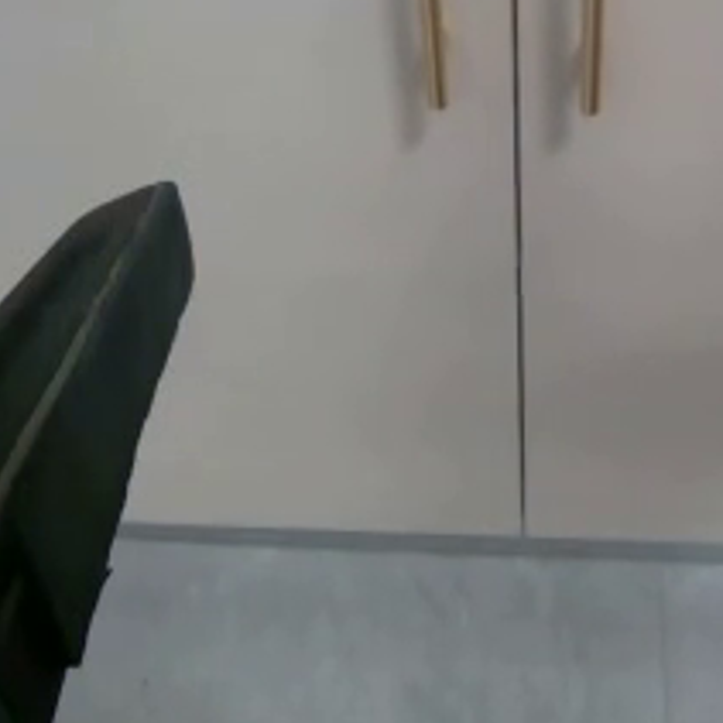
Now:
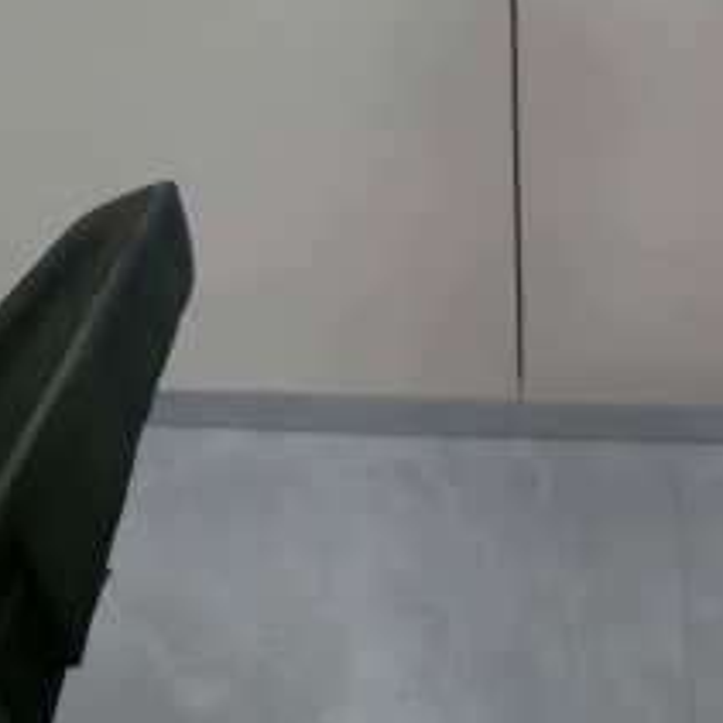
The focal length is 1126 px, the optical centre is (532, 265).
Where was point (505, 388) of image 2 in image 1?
[509, 527]
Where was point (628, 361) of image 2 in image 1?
[617, 512]
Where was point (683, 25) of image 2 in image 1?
[659, 274]
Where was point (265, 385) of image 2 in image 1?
[301, 525]
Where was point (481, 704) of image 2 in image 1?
out of view
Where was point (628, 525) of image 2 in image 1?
[618, 639]
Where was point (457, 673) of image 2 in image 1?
out of view
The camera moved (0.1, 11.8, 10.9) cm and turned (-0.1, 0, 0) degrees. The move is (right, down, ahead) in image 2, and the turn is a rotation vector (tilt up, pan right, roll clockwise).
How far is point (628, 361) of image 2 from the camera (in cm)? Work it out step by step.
Match in image 1: (617, 512)
Lens distortion: small
With the camera's turn undone = (617, 512) rotated by (0.1, 0, 0) degrees = (617, 510)
Parallax in y = 510 - 361 = 149 px
Pixels from centre = 510 - 265 = 245 px
Depth = (focal length * move down - pixels from centre * move ahead) / parallax = (1126 * 11.8 - 245 * 10.9) / 149 = (13286.8 - 2670.5) / 149 = 10616.3 / 149 = 71.3 cm
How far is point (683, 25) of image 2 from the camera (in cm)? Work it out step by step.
Match in image 1: (659, 274)
Lens distortion: small
With the camera's turn undone = (659, 274) rotated by (0.1, 0, 0) degrees = (659, 272)
Parallax in y = 272 - 25 = 247 px
Pixels from centre = 272 - 265 = 7 px
Depth = (focal length * move down - pixels from centre * move ahead) / parallax = (1126 * 11.8 - 7 * 10.9) / 247 = (13286.8 - 76.3) / 247 = 13210.5 / 247 = 53.5 cm
